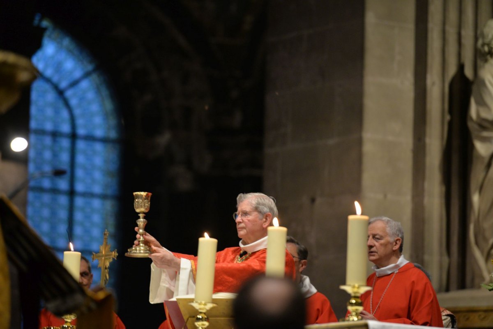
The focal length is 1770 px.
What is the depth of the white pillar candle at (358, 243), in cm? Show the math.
Opposite edges: (356, 201), (354, 285)
True size ≈ 34.8 cm
Apparent size = √((356 - 354)² + (285 - 201)²) = 84 px
Distance from the camera = focal length × true size / apparent size = 1770 × 34.8 / 84 = 733.3 cm
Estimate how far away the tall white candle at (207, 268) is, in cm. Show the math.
Opposite edges: (207, 234), (202, 302)
True size ≈ 29.5 cm
Apparent size = √((207 - 202)² + (302 - 234)²) = 68 px
Distance from the camera = focal length × true size / apparent size = 1770 × 29.5 / 68 = 767.9 cm
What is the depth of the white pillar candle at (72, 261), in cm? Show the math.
Opposite edges: (70, 242), (78, 281)
True size ≈ 20.5 cm
Apparent size = √((78 - 70)² + (281 - 242)²) = 40 px
Distance from the camera = focal length × true size / apparent size = 1770 × 20.5 / 40 = 907.1 cm
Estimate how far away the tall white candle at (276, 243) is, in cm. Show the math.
Opposite edges: (277, 218), (274, 276)
True size ≈ 24.7 cm
Apparent size = √((277 - 274)² + (276 - 218)²) = 58 px
Distance from the camera = focal length × true size / apparent size = 1770 × 24.7 / 58 = 753.8 cm
